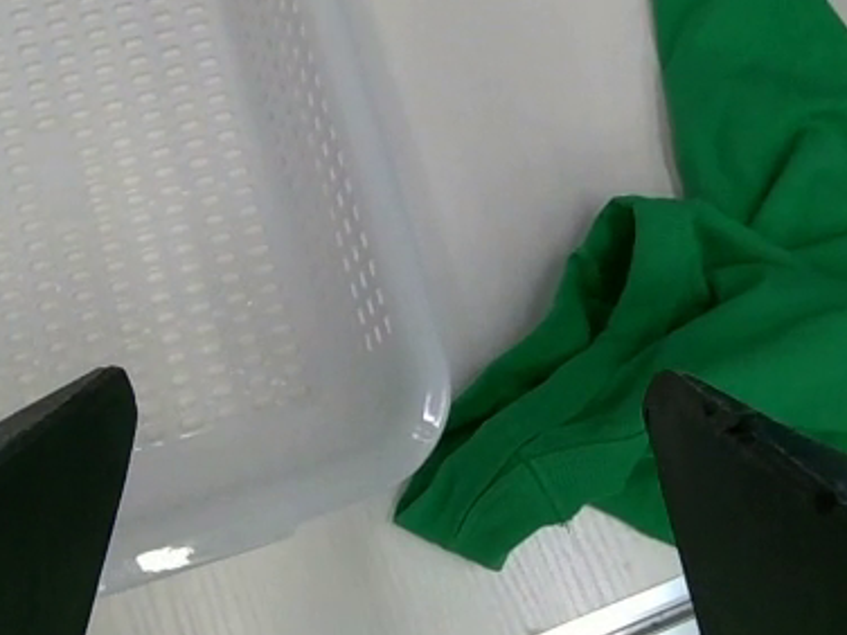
### Identify whether the white basket near <170, 552> is left or right of the gripper in the image.
Left.

### With 1.5 inches more along my pointing direction, would I still be short of the white basket near <170, 552>? (yes/no)
No.

